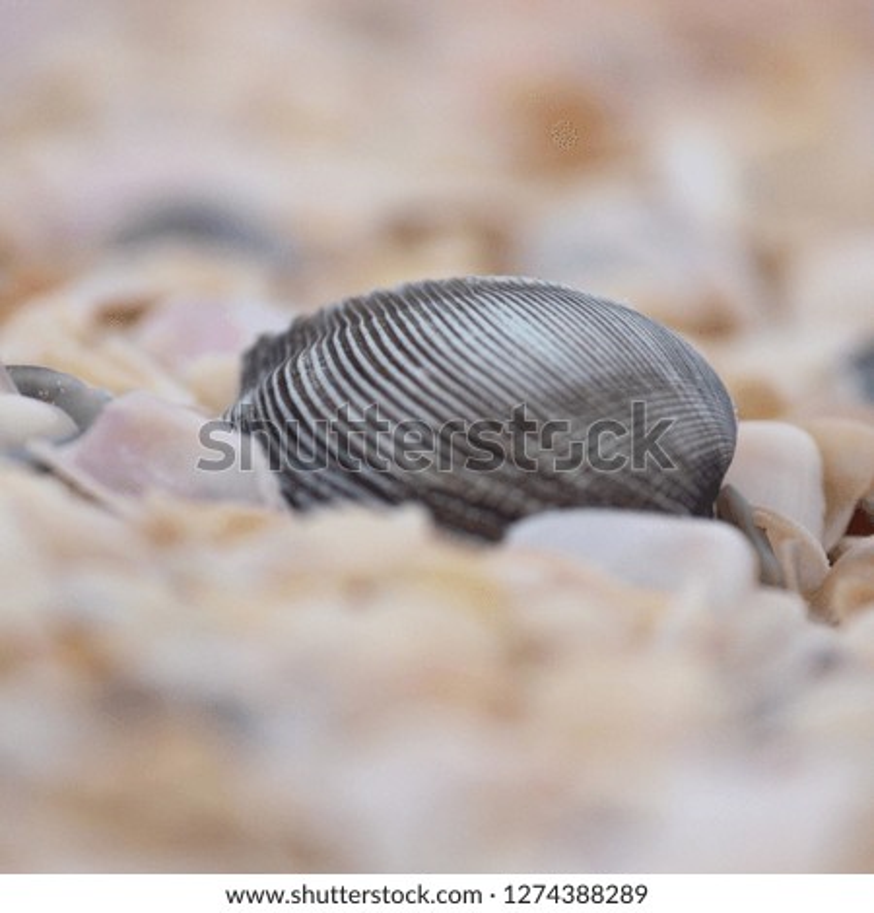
Tell me how long the small white shell at (649,550) is, end to end. (Unit: inches) Digits only.
0.5
Roughly how long would you say the gray seashell at (492,403) is, in inches? Digits only.
1.1
Distance of the broken shell fragment at (61,393) relative to the small white shell at (649,550), in inches? Digits only.
1.5
